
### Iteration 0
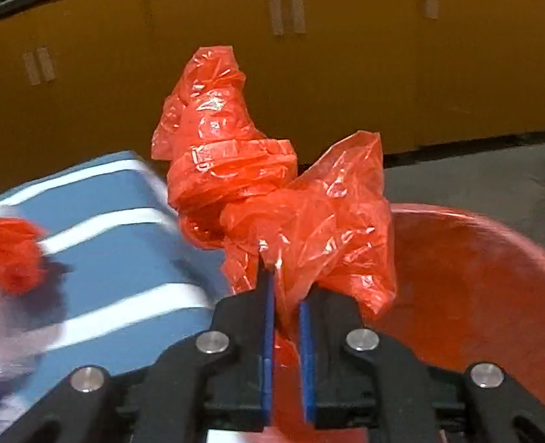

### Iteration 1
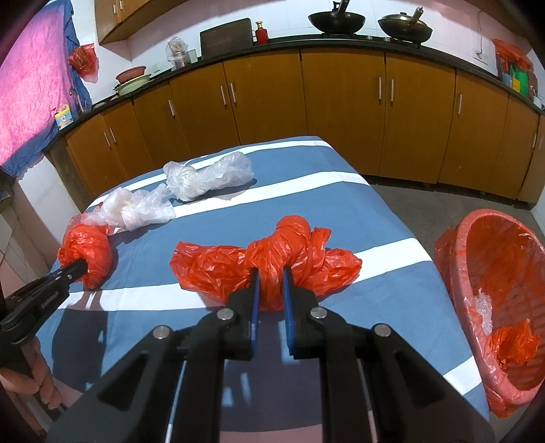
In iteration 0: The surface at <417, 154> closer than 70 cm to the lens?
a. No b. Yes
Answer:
a. No
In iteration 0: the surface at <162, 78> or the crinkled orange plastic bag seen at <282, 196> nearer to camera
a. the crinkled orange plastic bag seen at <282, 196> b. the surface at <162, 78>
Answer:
a. the crinkled orange plastic bag seen at <282, 196>
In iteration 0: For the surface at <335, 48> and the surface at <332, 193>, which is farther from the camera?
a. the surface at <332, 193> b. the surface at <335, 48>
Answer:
b. the surface at <335, 48>
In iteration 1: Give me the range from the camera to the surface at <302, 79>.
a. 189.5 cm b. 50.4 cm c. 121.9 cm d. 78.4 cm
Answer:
d. 78.4 cm
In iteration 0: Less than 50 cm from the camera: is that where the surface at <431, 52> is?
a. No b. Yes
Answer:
a. No
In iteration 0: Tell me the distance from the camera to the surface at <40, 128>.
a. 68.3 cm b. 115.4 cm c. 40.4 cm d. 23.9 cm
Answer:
b. 115.4 cm
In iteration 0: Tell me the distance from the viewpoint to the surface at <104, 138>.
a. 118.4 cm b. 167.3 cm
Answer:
a. 118.4 cm
